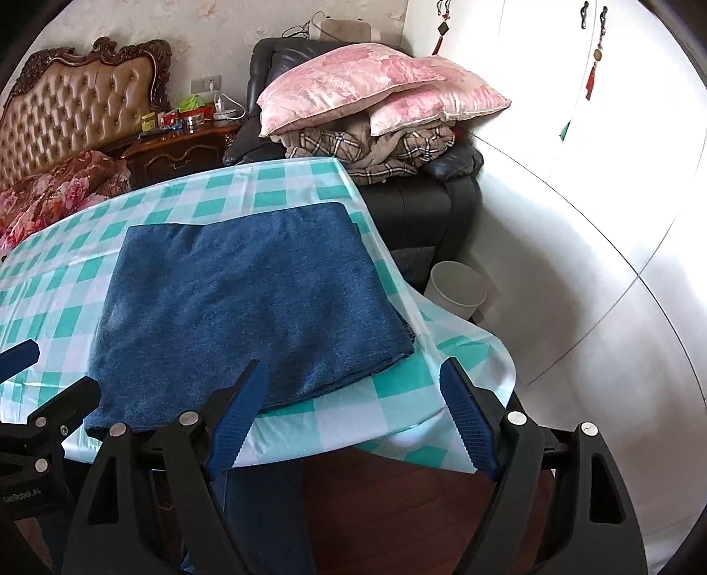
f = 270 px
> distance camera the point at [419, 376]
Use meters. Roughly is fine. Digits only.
0.25
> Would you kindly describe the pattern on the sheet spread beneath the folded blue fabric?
It has a green and white checked pattern.
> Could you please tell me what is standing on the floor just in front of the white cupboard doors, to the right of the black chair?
It is a small, whitish waste bin.
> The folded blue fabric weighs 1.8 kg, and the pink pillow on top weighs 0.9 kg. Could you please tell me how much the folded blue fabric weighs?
1.8 kg
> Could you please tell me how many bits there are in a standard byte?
Eight bits
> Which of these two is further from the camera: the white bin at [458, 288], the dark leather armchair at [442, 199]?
white bin
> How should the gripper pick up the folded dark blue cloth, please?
Pinch it gently by an edge and lift it slowly so that it stays folded.
